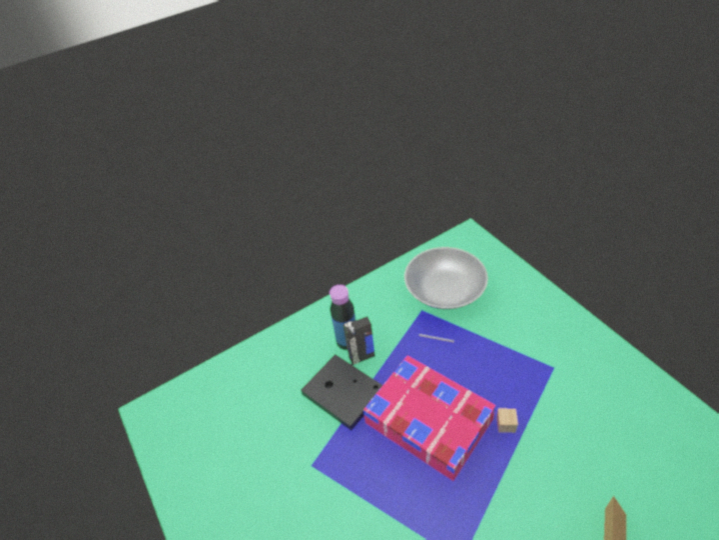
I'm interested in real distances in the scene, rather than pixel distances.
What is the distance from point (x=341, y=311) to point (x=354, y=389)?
13cm
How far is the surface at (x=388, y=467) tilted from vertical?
90 deg
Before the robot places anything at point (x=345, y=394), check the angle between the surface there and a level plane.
0 deg
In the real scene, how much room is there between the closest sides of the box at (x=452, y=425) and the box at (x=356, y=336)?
6cm
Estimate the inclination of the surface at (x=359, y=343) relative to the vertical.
0 deg
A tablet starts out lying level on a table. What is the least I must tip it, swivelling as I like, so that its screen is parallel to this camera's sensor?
43 deg
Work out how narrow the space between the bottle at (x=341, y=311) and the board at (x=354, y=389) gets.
2cm
